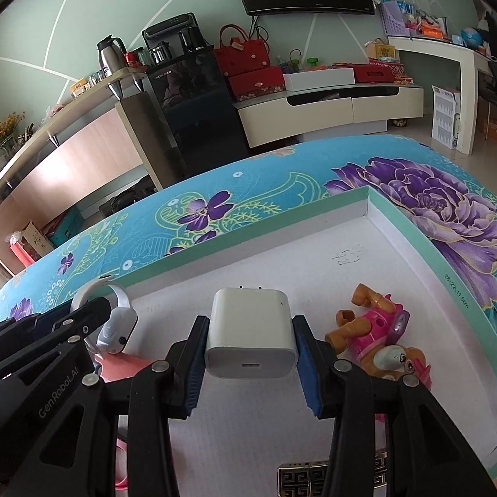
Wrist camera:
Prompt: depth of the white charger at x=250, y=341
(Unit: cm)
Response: 9.6

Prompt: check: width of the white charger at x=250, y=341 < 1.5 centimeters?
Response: No

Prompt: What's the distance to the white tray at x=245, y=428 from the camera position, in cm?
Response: 11.2

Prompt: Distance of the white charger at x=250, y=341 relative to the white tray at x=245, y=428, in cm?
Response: 6.4

